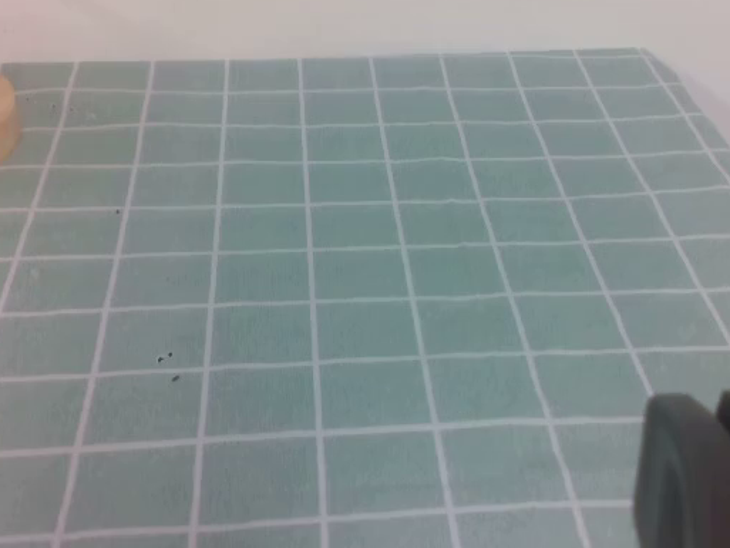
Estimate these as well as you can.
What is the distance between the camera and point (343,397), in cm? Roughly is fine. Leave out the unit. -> 41
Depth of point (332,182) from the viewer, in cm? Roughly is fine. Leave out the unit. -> 56
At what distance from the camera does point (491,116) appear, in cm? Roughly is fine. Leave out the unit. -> 65
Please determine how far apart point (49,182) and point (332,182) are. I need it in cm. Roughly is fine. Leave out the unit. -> 18
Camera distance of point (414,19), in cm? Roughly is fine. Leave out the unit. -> 68
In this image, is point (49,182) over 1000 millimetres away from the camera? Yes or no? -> No.
